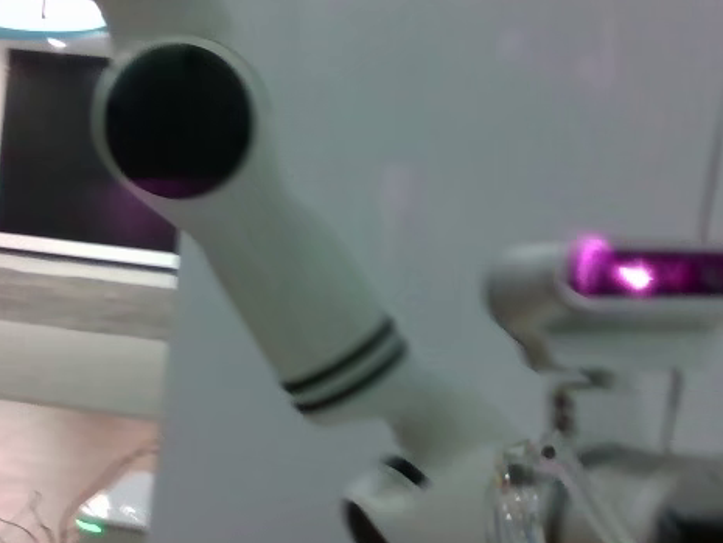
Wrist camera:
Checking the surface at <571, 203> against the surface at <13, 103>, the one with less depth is the surface at <571, 203>.
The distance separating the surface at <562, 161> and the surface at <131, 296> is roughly 4175 millimetres.
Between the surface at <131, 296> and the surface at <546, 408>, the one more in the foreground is the surface at <546, 408>.
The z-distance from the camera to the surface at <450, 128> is 664 millimetres.
